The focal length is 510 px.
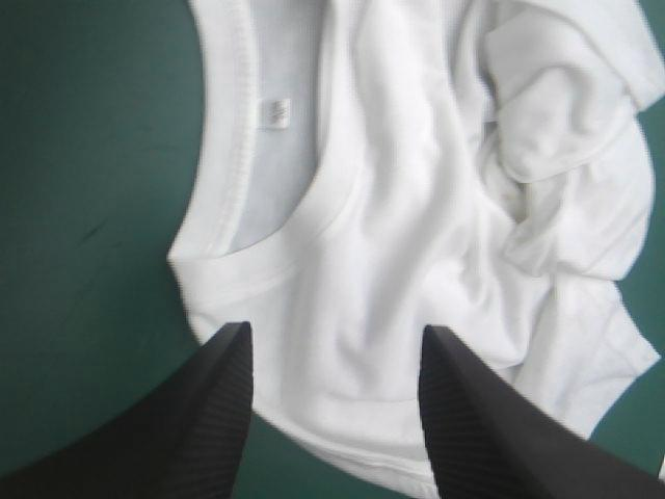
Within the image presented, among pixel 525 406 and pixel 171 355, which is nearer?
pixel 525 406

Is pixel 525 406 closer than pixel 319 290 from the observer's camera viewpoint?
Yes

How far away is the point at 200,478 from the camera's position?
0.264ft

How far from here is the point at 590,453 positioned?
7.1 centimetres

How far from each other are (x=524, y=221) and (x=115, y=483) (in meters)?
0.28

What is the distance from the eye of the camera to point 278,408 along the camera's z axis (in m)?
0.27

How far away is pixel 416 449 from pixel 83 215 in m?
0.21

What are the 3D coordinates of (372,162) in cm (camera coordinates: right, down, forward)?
(2.2, -3.4, 27.7)

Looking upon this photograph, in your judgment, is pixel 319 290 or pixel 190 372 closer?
pixel 190 372

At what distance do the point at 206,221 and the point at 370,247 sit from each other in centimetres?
8.6

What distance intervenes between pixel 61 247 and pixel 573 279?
0.29 metres

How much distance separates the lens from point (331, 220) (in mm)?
264

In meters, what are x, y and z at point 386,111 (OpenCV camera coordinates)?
(0.029, -0.060, 0.273)

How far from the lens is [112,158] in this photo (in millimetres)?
246

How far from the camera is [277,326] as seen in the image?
0.838ft

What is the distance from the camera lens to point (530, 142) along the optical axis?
0.983 ft

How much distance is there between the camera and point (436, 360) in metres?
0.10
